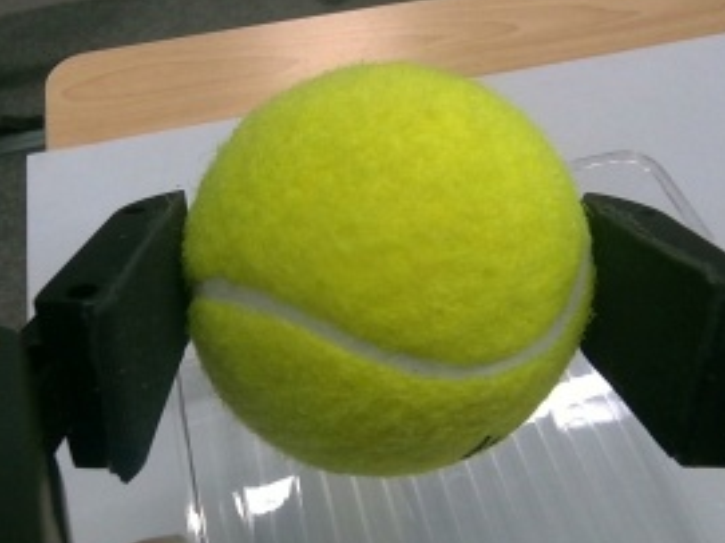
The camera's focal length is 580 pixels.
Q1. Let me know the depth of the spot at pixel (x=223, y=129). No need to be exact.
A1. approx. 12 inches

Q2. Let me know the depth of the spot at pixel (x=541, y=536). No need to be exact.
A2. approx. 8 inches

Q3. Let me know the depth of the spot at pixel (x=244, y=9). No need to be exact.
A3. approx. 58 inches

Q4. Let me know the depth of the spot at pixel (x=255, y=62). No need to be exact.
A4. approx. 14 inches

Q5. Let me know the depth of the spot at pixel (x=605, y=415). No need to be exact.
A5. approx. 9 inches

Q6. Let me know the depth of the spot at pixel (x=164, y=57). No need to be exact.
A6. approx. 14 inches

